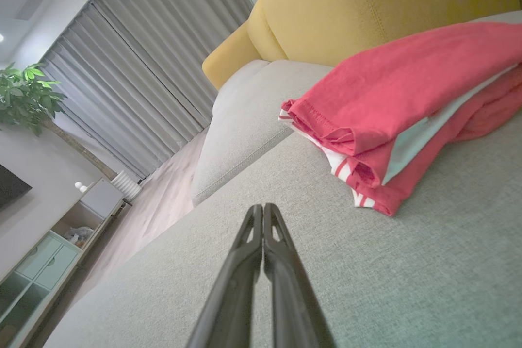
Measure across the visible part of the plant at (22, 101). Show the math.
Physical size ≈ 68.4 cm
Endpoints: (19, 125), (28, 65)
Apparent size = √((28 - 19)² + (125 - 65)²) = 61 px
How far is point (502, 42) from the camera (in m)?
0.165
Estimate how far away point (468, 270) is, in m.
0.126
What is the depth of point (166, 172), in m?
3.151
